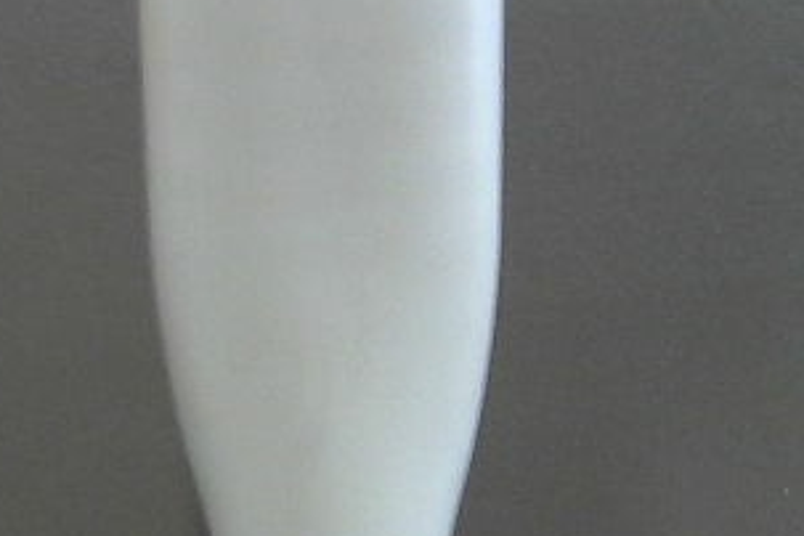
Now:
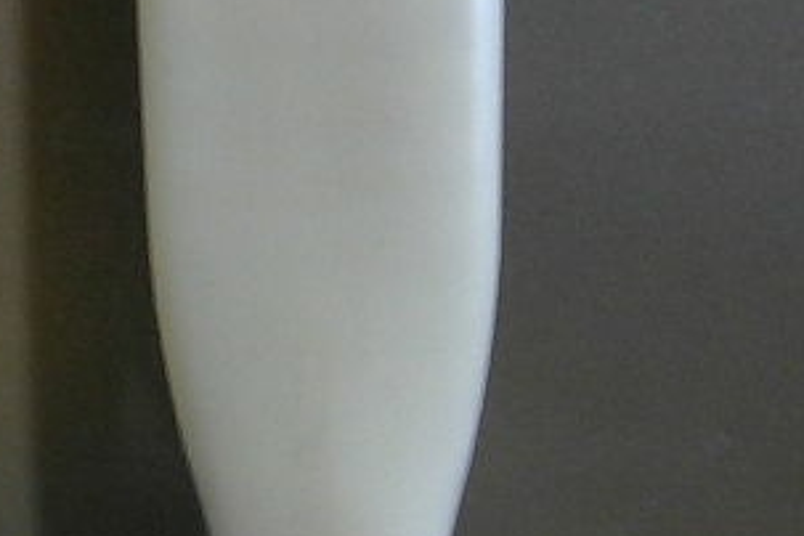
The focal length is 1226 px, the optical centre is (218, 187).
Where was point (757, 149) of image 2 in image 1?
out of view
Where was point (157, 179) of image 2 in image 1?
moved
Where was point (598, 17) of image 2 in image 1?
out of view
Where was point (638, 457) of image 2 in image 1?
out of view
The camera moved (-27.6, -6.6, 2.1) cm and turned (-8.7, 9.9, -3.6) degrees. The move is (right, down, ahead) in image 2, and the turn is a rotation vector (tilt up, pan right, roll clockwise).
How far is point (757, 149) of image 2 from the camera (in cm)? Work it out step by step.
In image 1: out of view, so can't triangulate
Depth by eye ≈ 23.7 cm
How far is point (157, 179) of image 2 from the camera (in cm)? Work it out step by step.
In image 1: it moved, so can't triangulate
Depth by eye ≈ 14.6 cm
